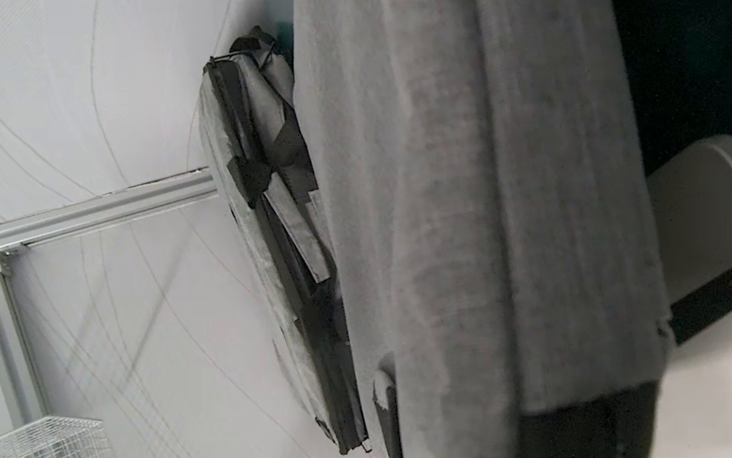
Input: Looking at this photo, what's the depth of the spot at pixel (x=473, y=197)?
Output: about 6.3cm
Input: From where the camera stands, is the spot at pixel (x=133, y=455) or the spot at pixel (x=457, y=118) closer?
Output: the spot at pixel (x=457, y=118)
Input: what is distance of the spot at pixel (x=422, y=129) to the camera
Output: about 6.7cm
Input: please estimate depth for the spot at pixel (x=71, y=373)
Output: about 79.6cm
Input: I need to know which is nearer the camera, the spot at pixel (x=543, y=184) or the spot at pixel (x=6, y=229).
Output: the spot at pixel (x=543, y=184)
